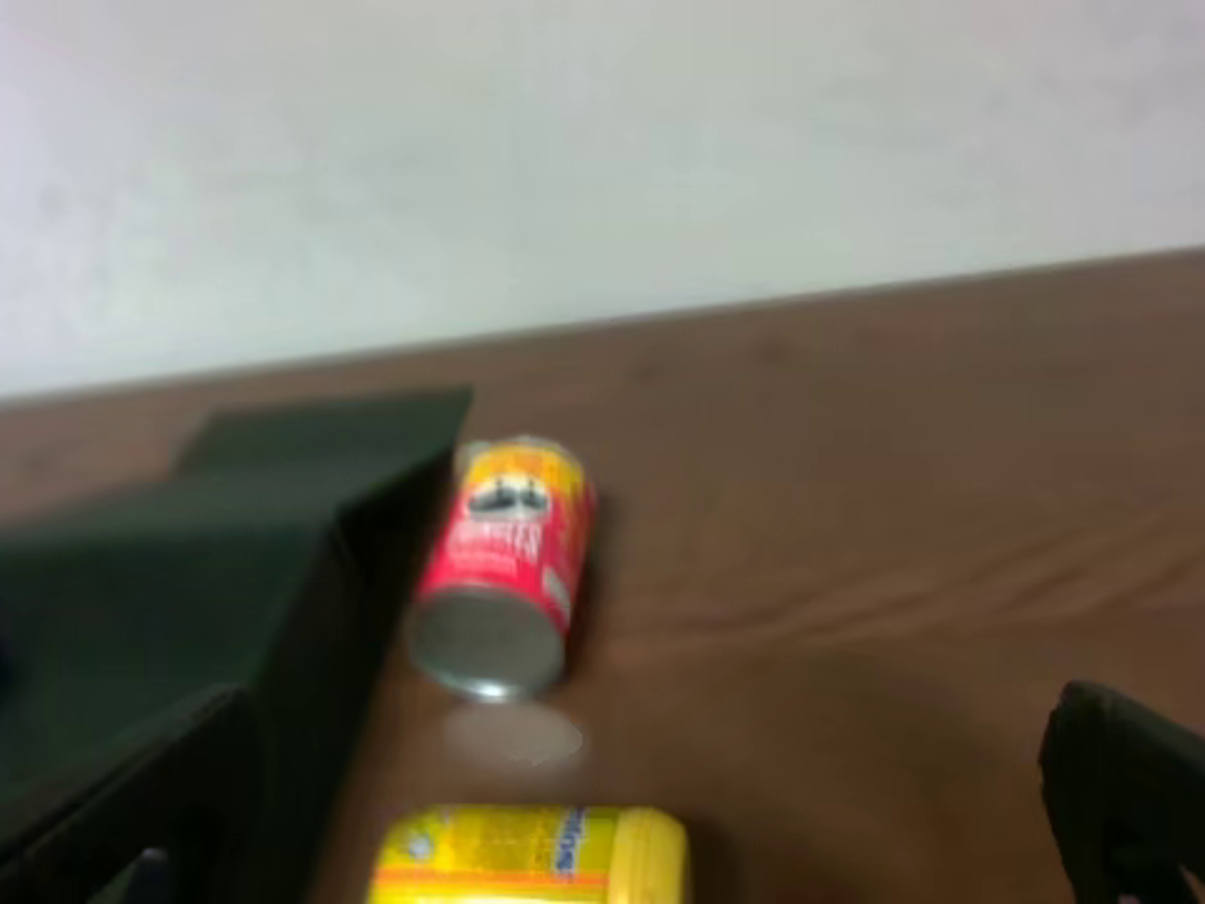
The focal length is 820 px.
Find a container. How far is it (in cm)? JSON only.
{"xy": [513, 855], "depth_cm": 23.9}
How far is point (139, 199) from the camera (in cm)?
57.2
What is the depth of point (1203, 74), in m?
0.551
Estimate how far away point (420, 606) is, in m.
0.329
